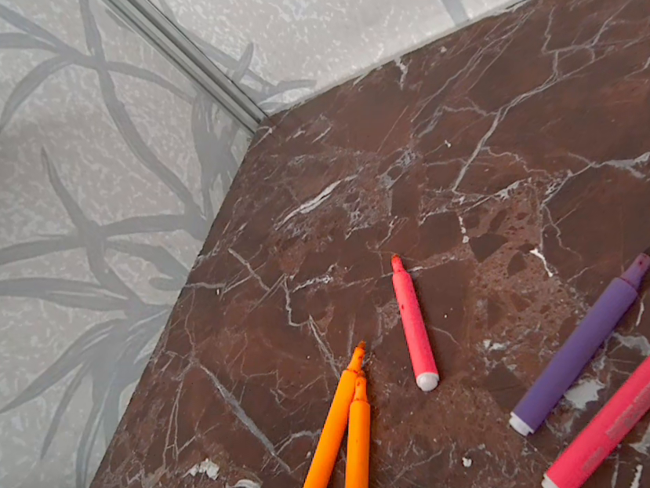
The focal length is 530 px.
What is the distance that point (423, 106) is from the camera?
0.546 metres

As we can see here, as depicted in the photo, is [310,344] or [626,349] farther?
[310,344]

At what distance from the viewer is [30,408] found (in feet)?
2.132

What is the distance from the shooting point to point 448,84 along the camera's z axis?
53.5 centimetres

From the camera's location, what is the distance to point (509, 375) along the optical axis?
1.063 ft

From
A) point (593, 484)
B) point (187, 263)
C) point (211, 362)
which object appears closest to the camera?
point (593, 484)

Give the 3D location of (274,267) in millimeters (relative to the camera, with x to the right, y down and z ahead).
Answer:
(-56, 25, 586)

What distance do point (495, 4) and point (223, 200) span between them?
0.477 metres

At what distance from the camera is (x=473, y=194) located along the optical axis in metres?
0.429

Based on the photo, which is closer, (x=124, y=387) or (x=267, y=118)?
(x=124, y=387)

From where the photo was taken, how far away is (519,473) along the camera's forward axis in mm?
289

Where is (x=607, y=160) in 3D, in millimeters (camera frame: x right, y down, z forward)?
(192, -52, 355)

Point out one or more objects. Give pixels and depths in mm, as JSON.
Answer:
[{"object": "short pink pen", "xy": [413, 322], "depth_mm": 384}]

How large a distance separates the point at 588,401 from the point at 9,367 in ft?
2.074

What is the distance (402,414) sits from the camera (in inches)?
14.35

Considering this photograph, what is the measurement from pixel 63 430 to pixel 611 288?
2.126ft

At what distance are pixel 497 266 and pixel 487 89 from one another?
0.613 ft

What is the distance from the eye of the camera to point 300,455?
0.412 metres
